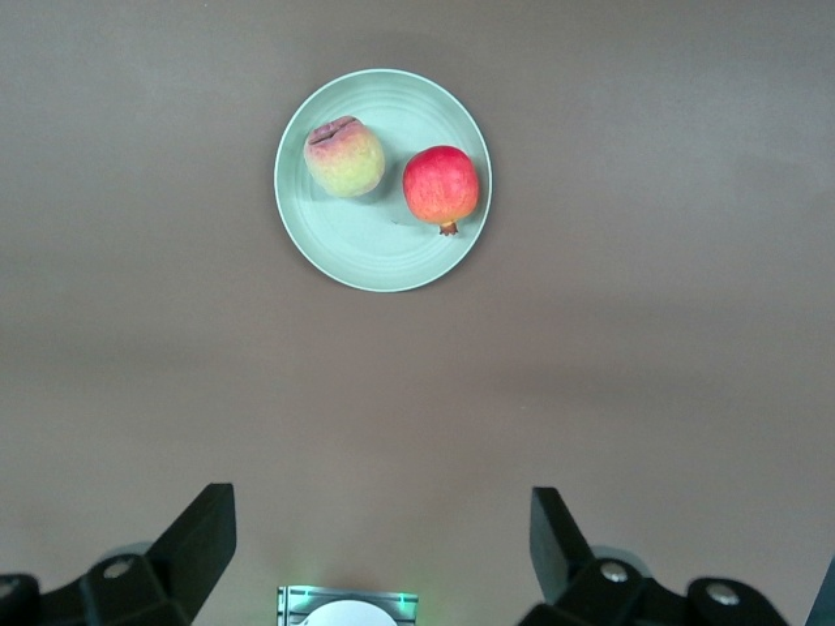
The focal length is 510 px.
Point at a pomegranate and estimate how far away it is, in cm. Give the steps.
Pixel: (439, 176)
Edges: (410, 161), (473, 210)
Apparent size = √((473 − 410)² + (210 − 161)²) = 80 px
True size ≈ 7.7 cm
Depth = focal length × true size / apparent size = 510 × 7.7 / 80 = 49.1 cm
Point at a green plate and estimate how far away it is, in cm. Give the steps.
Pixel: (367, 241)
Edges: (383, 69), (383, 291)
Apparent size = 291 − 69 = 222 px
True size ≈ 22.7 cm
Depth = focal length × true size / apparent size = 510 × 22.7 / 222 = 52.1 cm
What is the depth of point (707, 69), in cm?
52.2
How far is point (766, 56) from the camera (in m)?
0.520
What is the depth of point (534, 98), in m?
0.527
